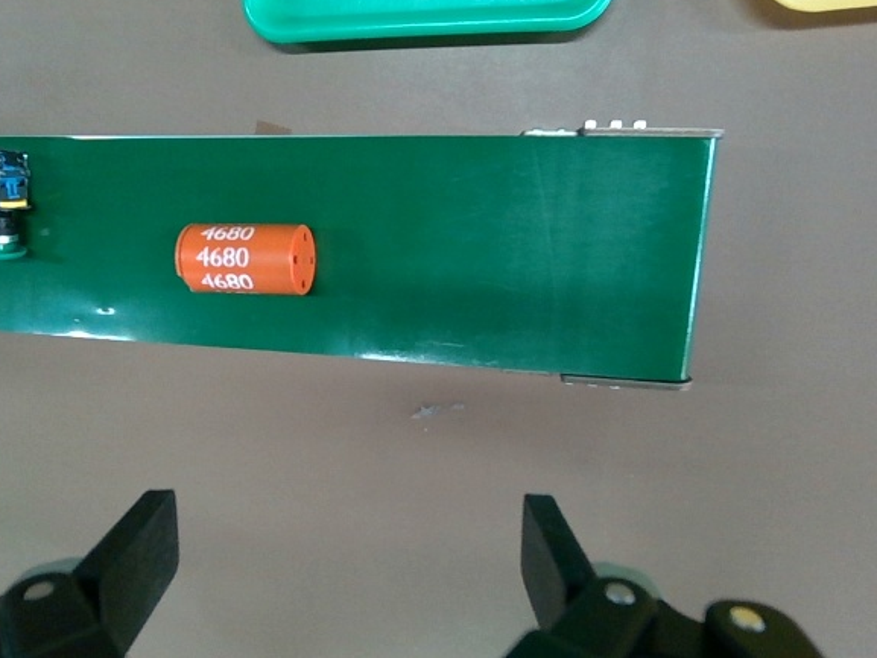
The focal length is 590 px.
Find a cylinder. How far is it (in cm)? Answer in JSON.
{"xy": [224, 256], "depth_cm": 36.9}
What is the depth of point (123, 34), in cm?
46.2
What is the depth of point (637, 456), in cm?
45.7
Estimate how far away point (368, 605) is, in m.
0.539
